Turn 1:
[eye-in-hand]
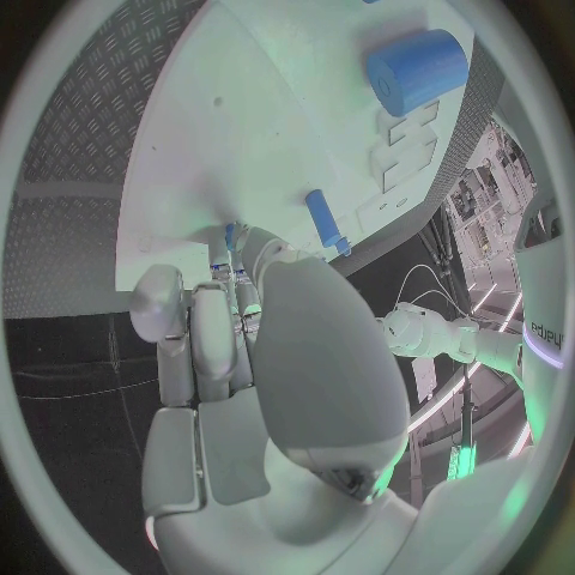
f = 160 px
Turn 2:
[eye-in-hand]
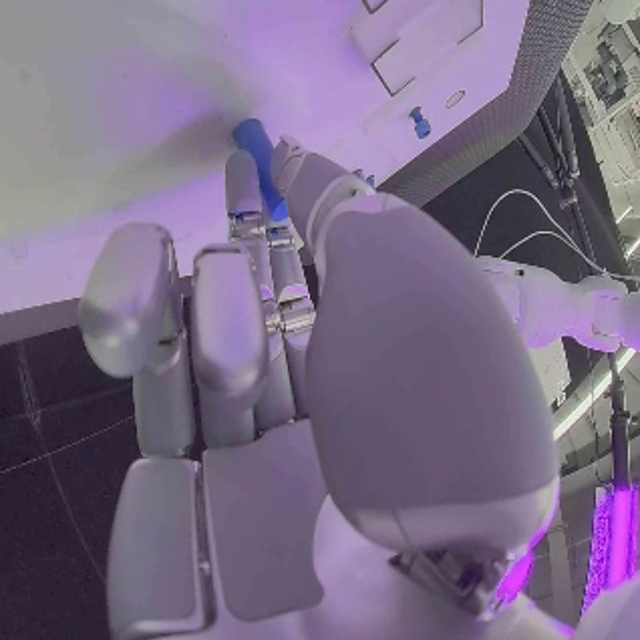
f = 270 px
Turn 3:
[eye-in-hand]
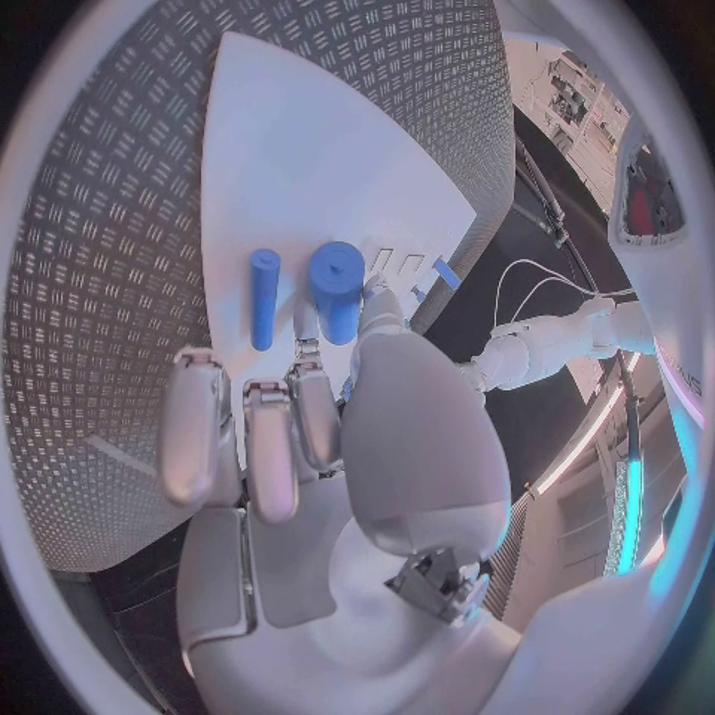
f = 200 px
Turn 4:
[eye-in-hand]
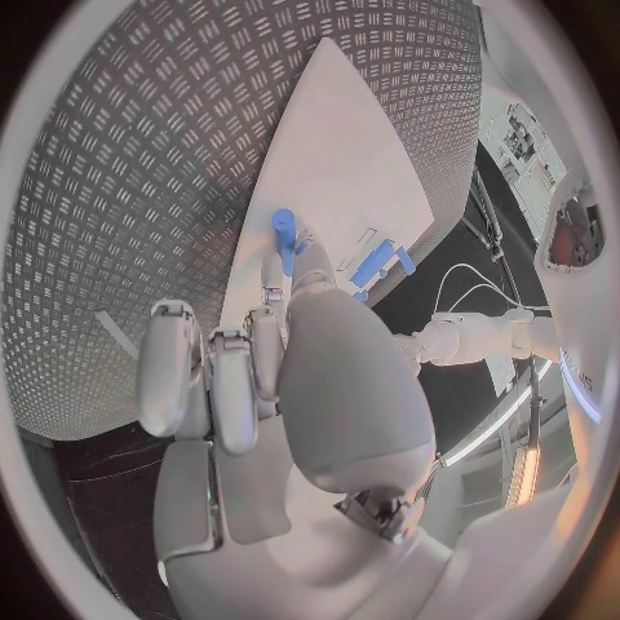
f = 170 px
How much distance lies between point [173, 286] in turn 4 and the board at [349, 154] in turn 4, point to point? approx. 139mm
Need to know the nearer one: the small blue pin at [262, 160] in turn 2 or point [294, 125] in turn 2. the small blue pin at [262, 160] in turn 2
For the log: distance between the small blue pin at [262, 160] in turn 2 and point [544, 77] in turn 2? approx. 412mm
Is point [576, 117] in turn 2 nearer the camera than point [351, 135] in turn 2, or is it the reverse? point [351, 135] in turn 2
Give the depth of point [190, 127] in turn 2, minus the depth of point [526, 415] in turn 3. -690mm
